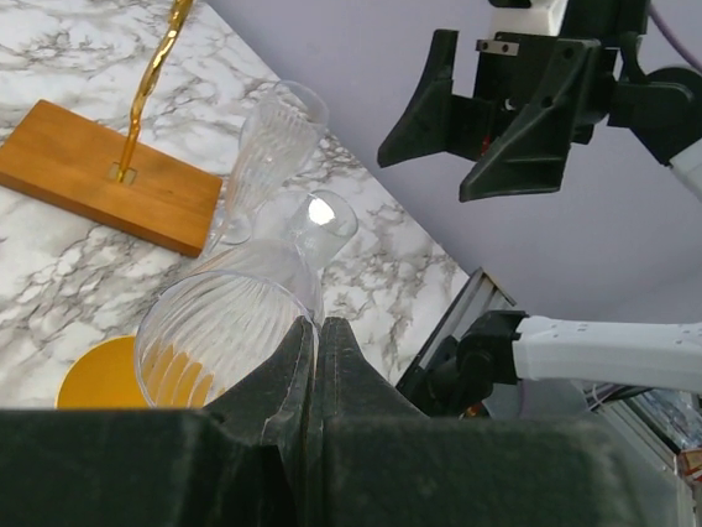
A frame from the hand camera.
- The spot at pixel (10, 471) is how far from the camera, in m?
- ~0.030 m.
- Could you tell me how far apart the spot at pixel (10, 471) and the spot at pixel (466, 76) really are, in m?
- ~0.798 m.
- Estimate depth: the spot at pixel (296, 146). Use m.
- ~0.436 m.
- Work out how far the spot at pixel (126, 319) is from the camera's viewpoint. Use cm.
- ~45.6 cm.
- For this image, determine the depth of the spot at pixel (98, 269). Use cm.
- ~46.9 cm.
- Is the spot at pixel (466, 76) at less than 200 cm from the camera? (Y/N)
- Y.
